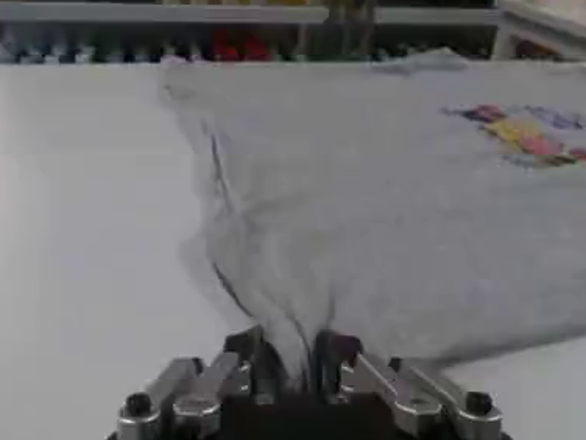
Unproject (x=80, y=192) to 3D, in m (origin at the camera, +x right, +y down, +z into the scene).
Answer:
(-0.130, -0.017, 0.305)

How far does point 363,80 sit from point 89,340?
15.18 inches

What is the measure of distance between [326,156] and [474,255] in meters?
0.125

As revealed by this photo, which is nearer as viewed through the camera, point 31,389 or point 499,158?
point 31,389

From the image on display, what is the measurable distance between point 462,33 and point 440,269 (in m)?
1.404

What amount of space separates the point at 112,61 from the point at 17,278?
1.156m

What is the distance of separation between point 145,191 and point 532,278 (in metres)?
0.223

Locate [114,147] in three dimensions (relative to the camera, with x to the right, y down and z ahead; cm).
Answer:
(-12.7, -5.1, 35.7)

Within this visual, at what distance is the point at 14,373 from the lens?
0.639ft

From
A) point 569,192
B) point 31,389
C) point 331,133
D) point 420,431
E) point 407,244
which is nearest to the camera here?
point 420,431

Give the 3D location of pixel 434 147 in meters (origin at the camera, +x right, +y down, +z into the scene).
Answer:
(0.104, -0.054, 0.390)

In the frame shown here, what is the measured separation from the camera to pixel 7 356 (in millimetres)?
201

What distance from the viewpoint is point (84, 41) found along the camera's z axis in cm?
124.2

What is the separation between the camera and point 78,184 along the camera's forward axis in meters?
0.312

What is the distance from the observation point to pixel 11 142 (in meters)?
0.350

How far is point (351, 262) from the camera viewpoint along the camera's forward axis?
264 mm

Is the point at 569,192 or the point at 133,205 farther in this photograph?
the point at 569,192

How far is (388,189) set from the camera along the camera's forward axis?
33.0 centimetres

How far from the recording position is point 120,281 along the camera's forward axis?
245 mm

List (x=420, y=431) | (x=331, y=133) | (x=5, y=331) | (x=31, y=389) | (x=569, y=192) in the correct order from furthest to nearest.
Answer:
(x=331, y=133) → (x=569, y=192) → (x=5, y=331) → (x=31, y=389) → (x=420, y=431)

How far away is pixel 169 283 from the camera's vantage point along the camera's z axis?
0.813ft

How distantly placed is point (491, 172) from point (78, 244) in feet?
0.888

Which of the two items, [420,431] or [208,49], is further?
[208,49]
